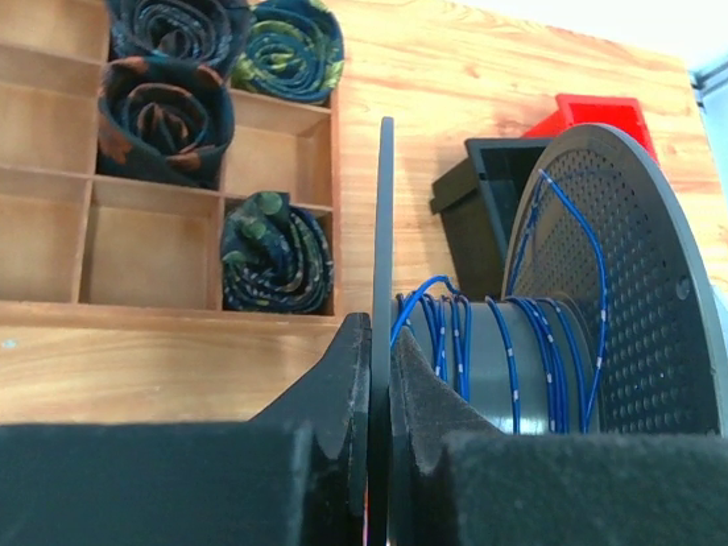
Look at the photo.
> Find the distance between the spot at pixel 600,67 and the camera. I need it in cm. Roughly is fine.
71 cm
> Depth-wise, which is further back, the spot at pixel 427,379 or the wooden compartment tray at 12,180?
the wooden compartment tray at 12,180
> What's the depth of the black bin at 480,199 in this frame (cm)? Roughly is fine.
47 cm
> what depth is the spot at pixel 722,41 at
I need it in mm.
766 mm
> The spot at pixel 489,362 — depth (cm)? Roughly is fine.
16 cm
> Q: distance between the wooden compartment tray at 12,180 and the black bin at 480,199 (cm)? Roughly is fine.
33 cm
